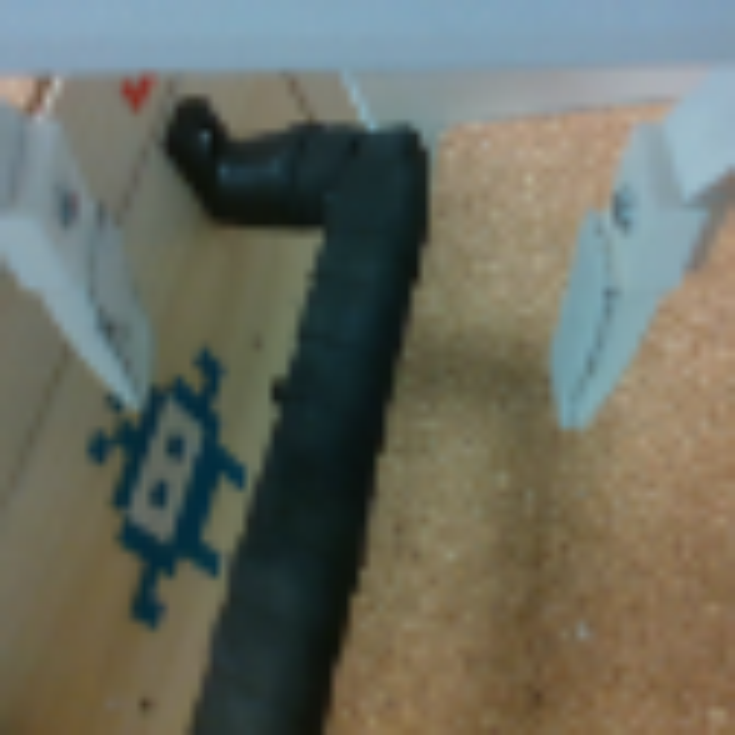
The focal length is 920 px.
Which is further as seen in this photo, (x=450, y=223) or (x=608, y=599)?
(x=450, y=223)

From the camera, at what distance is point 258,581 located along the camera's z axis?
0.700ft

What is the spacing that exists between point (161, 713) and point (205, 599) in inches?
1.48

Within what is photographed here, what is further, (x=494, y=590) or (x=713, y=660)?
(x=494, y=590)

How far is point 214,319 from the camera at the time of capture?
0.312m

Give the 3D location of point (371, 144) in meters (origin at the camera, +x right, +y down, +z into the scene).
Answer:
(-0.001, -0.066, 0.270)

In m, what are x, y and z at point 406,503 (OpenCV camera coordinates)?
(0.013, 0.056, 0.385)

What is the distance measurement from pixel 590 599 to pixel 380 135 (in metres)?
0.186

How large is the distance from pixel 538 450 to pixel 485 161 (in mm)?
163

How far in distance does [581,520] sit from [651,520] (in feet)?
0.084

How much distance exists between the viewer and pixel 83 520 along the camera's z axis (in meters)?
0.255

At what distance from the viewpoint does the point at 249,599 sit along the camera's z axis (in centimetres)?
21.3

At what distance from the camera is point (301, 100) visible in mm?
376

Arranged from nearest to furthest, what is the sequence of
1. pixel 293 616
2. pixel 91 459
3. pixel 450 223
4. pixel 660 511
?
1. pixel 293 616
2. pixel 91 459
3. pixel 660 511
4. pixel 450 223

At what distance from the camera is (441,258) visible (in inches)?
17.42

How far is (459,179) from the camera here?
0.464 metres

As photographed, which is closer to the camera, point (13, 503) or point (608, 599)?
point (13, 503)

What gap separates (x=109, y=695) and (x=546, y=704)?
15.2 centimetres

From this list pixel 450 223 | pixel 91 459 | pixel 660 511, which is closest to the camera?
pixel 91 459

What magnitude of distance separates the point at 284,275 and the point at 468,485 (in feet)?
0.376

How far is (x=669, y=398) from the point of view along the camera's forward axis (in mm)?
369

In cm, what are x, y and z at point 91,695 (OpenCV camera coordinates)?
(-8.0, 9.2, 26.1)

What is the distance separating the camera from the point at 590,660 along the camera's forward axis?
0.330 metres
